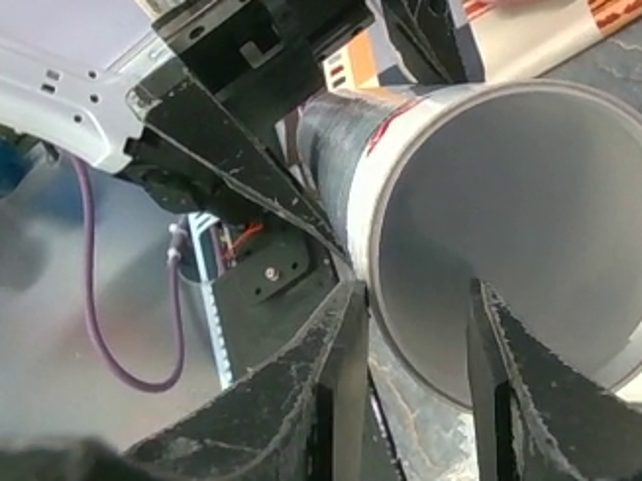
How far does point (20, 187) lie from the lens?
95.9 cm

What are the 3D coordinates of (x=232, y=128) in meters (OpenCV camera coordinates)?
(-0.029, -0.038, 0.262)

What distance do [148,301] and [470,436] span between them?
14.12 inches

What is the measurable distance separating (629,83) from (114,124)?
1.175 feet

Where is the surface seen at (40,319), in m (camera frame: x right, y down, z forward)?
(-0.284, 0.079, 0.838)

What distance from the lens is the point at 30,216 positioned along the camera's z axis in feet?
3.02

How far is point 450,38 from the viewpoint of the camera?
10.75 inches

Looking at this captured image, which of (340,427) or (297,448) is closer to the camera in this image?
(297,448)

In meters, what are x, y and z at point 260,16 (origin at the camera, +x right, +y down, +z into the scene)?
(-0.020, -0.077, 0.265)

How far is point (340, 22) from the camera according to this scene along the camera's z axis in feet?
0.98

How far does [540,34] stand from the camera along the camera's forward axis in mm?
556

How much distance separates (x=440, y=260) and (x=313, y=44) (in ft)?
0.50

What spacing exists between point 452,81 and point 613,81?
0.924 ft

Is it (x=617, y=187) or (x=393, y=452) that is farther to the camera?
(x=393, y=452)

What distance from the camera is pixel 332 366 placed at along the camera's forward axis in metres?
0.10

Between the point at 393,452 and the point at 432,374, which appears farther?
the point at 393,452

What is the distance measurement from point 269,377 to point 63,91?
1.596 ft

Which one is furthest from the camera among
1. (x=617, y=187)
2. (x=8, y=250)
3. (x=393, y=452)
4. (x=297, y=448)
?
(x=8, y=250)

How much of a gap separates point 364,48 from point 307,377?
0.60 meters

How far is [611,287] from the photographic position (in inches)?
6.98

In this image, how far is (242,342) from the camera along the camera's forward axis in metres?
0.65

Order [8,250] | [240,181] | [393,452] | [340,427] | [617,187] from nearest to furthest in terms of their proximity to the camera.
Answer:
[340,427]
[617,187]
[240,181]
[393,452]
[8,250]

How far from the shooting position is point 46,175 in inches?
36.68
